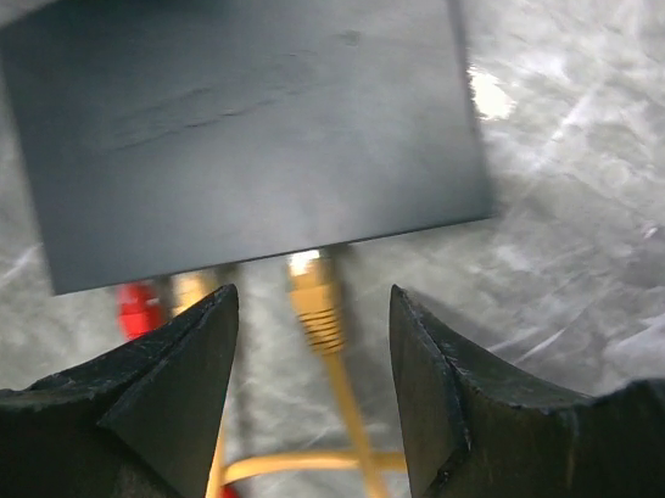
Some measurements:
Give an estimate of the distance between the surface at (x=280, y=143) and the yellow plug at (x=319, y=300). Roughly is fine.
5 cm
Depth reading at the surface at (x=328, y=286)? Roughly is fine.
15 cm
Which one is more distant from the lens: the yellow plug at (x=319, y=300) or the red plug at (x=135, y=308)?
The red plug
Give me the range from the camera to the switch at (x=234, y=108). Roughly is fine.
14 cm
